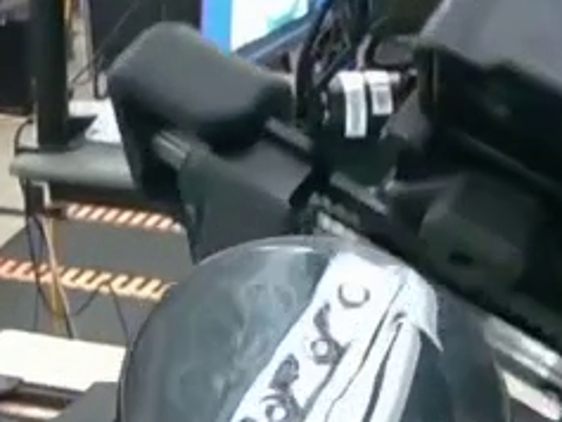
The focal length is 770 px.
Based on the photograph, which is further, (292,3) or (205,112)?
(292,3)

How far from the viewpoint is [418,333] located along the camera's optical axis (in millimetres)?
90

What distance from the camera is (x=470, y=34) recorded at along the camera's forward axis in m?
0.14

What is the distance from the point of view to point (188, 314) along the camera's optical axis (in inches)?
3.57

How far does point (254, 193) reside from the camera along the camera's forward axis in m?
0.17

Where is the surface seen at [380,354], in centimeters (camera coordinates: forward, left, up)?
(8.8, -1.1, -1.7)

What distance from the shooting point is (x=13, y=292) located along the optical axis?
108.31 inches

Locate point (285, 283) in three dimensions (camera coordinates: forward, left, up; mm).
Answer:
(93, 0, -9)

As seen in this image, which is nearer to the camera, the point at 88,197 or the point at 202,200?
the point at 202,200

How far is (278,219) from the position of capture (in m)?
0.17

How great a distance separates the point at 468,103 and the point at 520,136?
1.2 centimetres

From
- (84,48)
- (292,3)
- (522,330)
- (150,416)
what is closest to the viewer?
(150,416)

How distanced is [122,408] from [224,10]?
0.99 meters

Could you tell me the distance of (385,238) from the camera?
0.18 metres

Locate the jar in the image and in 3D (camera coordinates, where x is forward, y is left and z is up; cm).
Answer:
(314, 406), at (8.4, -0.4, -2.2)

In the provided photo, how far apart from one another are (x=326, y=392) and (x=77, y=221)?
10.910ft

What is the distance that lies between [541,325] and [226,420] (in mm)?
103

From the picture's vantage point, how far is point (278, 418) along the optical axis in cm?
8.3
